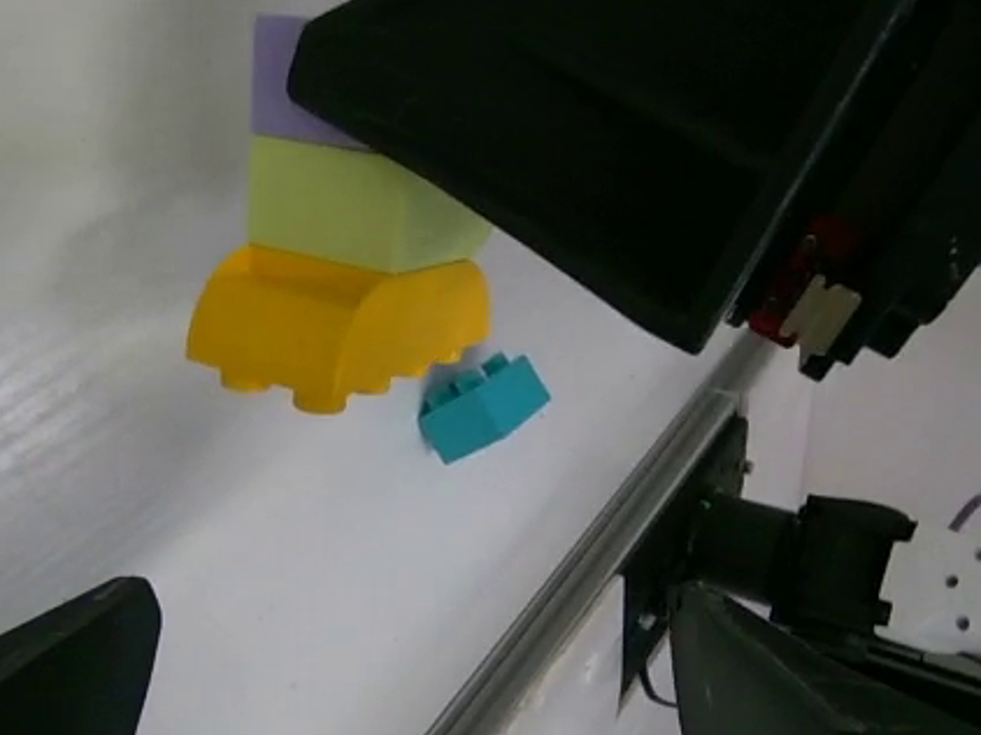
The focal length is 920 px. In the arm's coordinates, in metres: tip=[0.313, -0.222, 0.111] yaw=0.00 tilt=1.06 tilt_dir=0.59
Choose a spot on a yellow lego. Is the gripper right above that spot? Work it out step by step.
Yellow lego: at (324, 331)
Going straight down, the gripper lands at: (37, 483)
Offset right in the image ≈ 0.010 m
Offset up in the image ≈ 0.040 m
Image right, in the arm's axes = (cos(yaw), sin(yaw)) = (cos(0.00), sin(0.00)) = (1.000, 0.000)
Image up, in the arm's axes = (-sin(yaw), cos(yaw)) = (0.000, 1.000)
Move = offset right × image right + offset up × image up = 0.010 × (1.000, 0.000) + 0.040 × (0.000, 1.000) = (0.010, 0.040) m
Target = tip + move = (0.313, -0.222) + (0.010, 0.040) = (0.323, -0.182) m
Distance to move = √(0.010² + 0.040²) = 0.041 m
Lined up (within 0.02 m)? 0.041 ≥ 0.02, so no
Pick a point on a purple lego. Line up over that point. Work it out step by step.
Purple lego: at (282, 117)
Going straight down, the gripper lands at: (37, 483)
Offset right in the image ≈ 0.017 m
Offset up in the image ≈ 0.074 m
Image right, in the arm's axes = (cos(yaw), sin(yaw)) = (cos(0.00), sin(0.00)) = (1.000, 0.000)
Image up, in the arm's axes = (-sin(yaw), cos(yaw)) = (0.000, 1.000)
Move = offset right × image right + offset up × image up = 0.017 × (1.000, 0.000) + 0.074 × (0.000, 1.000) = (0.017, 0.074) m
Target = tip + move = (0.313, -0.222) + (0.017, 0.074) = (0.330, -0.148) m
Distance to move = √(0.017² + 0.074²) = 0.076 m
Lined up before the move (within 0.02 m)? 0.076 ≥ 0.02, so no
